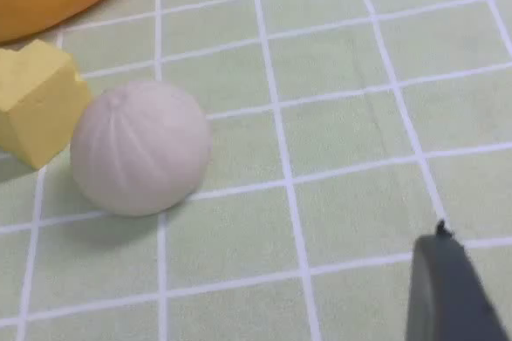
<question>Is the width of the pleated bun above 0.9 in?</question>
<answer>yep</answer>
